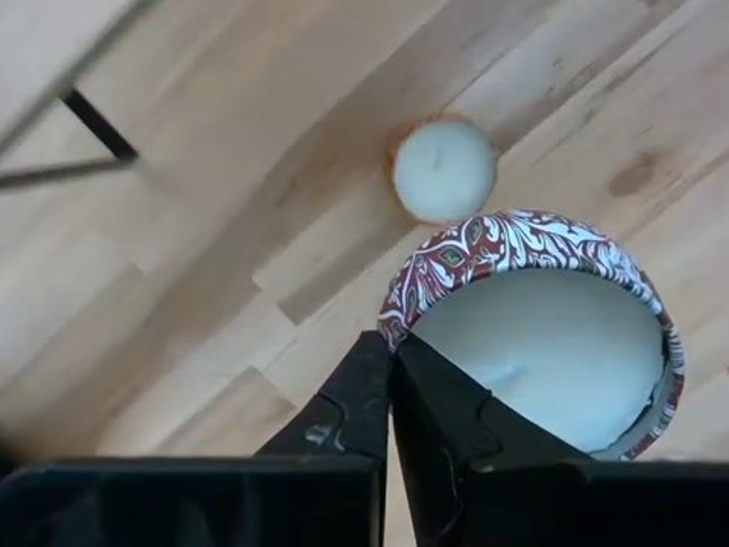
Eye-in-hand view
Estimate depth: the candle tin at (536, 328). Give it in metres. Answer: 0.110m.
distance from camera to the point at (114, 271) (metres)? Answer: 0.302m.
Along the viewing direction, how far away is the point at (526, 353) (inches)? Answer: 4.4in.
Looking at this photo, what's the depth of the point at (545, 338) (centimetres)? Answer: 11.1cm.
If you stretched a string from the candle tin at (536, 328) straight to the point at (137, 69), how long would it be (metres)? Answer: 0.268m.
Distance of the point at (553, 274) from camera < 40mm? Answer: No.
